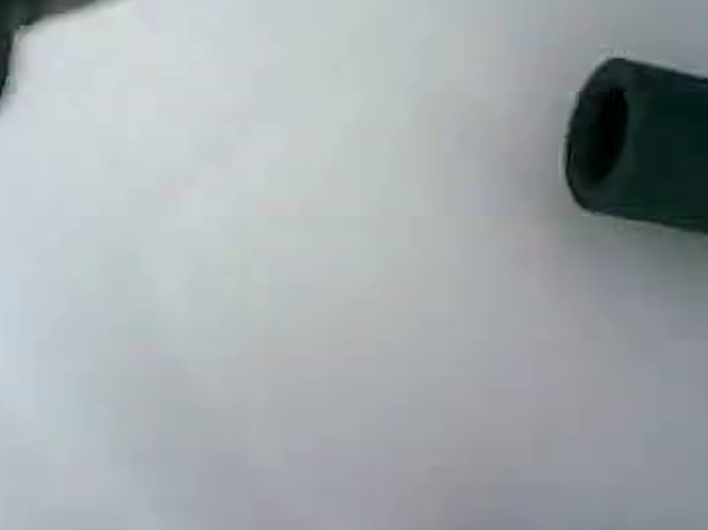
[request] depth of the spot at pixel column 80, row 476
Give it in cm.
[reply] It's 9.4 cm away.
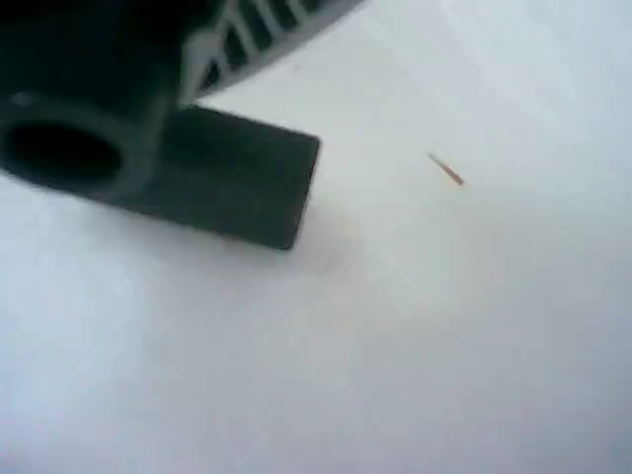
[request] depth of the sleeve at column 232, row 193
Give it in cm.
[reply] It's 5.8 cm away.
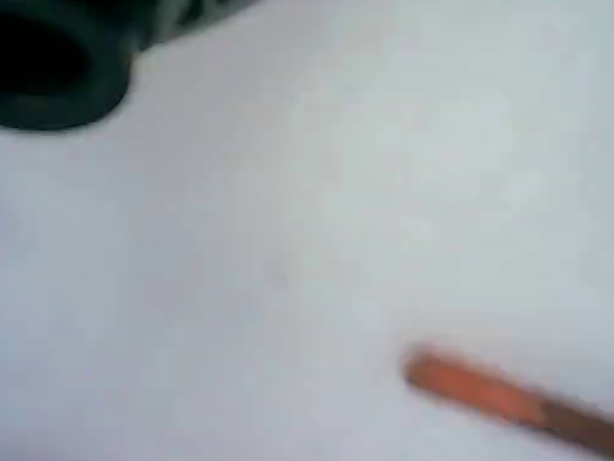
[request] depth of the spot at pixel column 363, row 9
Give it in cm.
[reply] It's 11.3 cm away.
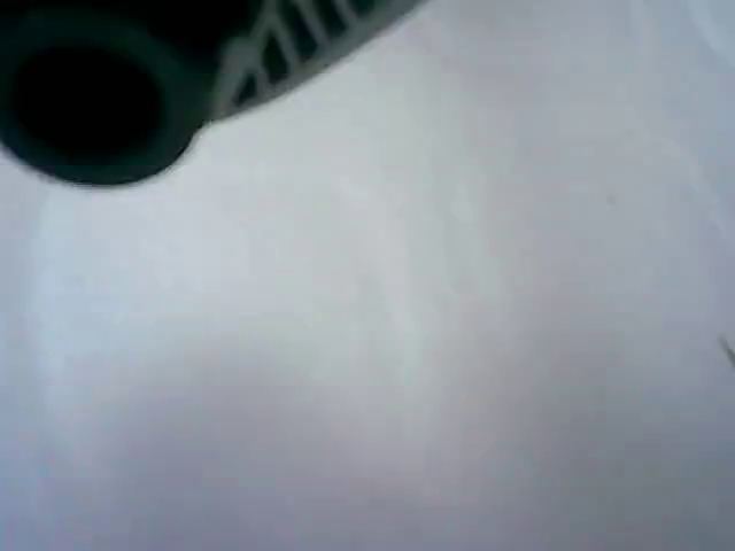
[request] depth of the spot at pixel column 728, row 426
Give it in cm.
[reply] It's 9.3 cm away.
